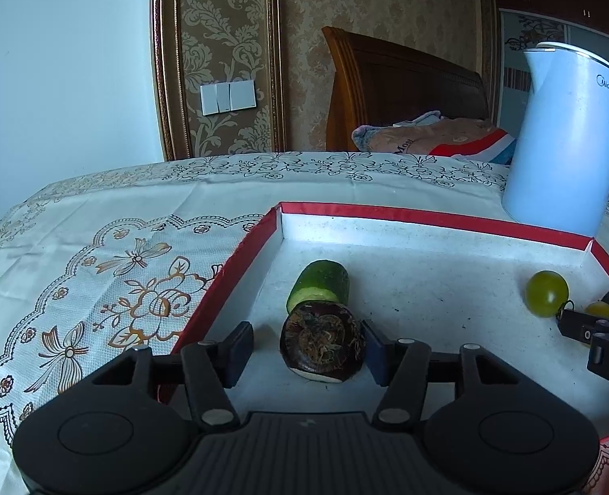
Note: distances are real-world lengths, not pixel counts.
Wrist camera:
The spot at pixel x=260, y=184 lies at a distance from the spot at pixel x=508, y=91 of about 361.0 cm.
Between the spot at pixel x=447, y=123 and the spot at pixel x=508, y=91, the nearer to the camera turns out to be the spot at pixel x=447, y=123.
From where the picture was taken, the spot at pixel x=57, y=347 is about 15.3 cm away.
The spot at pixel x=497, y=270 and the spot at pixel x=477, y=285 sit about 3.2 cm from each other.
By my estimate, the spot at pixel x=260, y=184 is 38.1 cm from the camera.
The z-distance from the camera to the spot at pixel x=497, y=270 is 21.2 cm.
